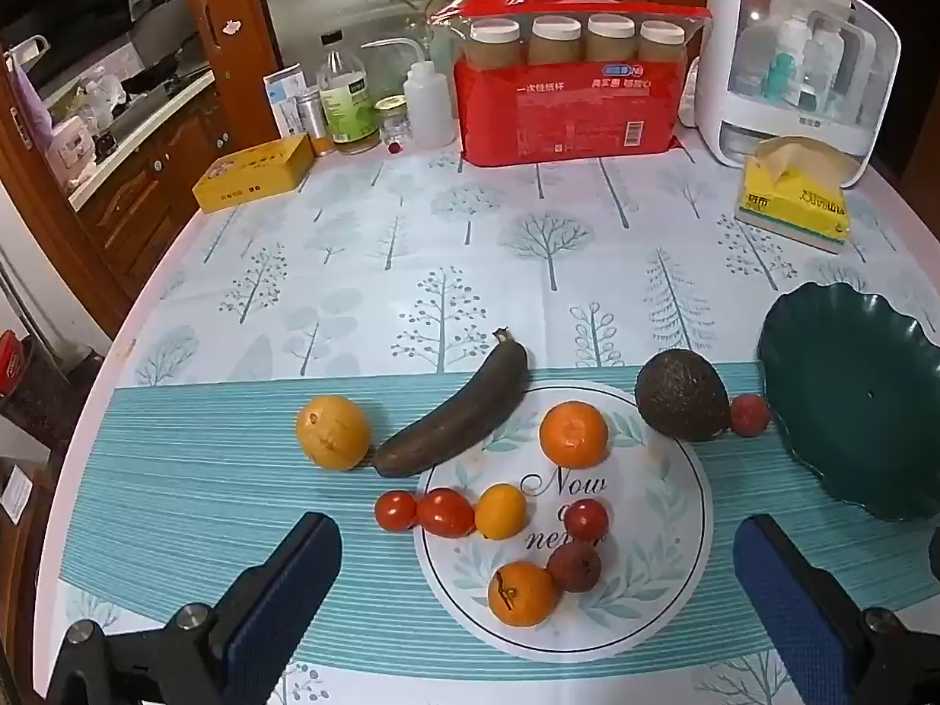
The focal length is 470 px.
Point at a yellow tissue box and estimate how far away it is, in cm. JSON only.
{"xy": [798, 197], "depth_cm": 42.5}
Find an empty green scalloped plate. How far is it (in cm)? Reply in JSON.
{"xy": [870, 403], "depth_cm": 33.1}
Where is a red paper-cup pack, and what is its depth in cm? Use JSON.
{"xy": [569, 98], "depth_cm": 47.1}
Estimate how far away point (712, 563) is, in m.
0.28
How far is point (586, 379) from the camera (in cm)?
36.2
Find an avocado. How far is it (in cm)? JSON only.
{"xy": [681, 395], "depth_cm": 29.7}
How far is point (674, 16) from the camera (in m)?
0.41
